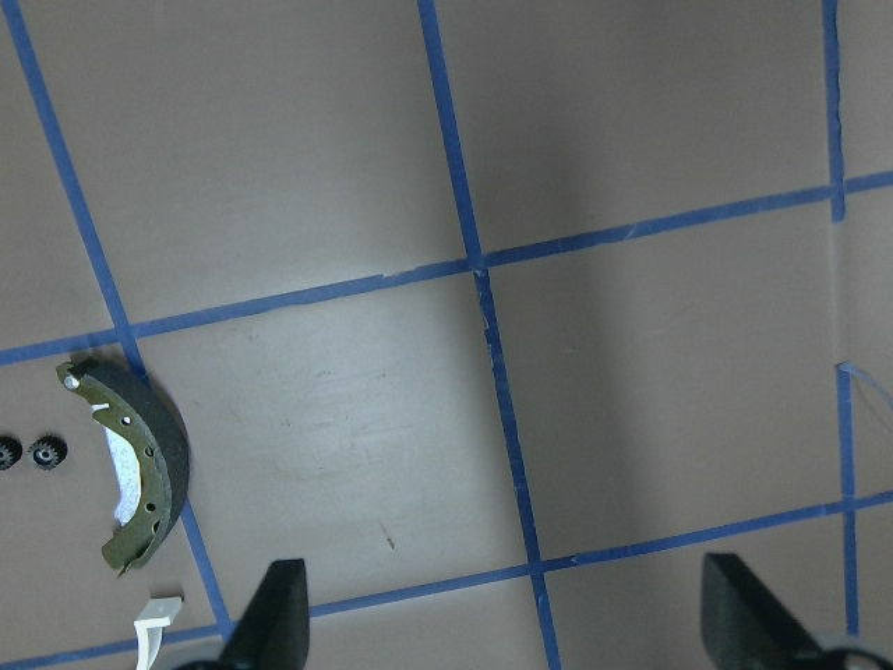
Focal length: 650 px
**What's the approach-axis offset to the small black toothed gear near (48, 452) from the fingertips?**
11.0 inches from the fingertips.

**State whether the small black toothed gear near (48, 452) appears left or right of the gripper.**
Should be left.

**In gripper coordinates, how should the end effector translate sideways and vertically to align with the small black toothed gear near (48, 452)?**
You'd move 11.5 inches to the left and 2.2 inches down.

